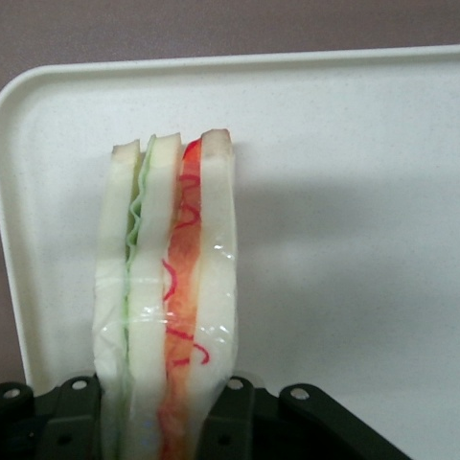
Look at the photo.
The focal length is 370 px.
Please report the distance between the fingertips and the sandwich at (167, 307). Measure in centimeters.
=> ~5.7 centimetres
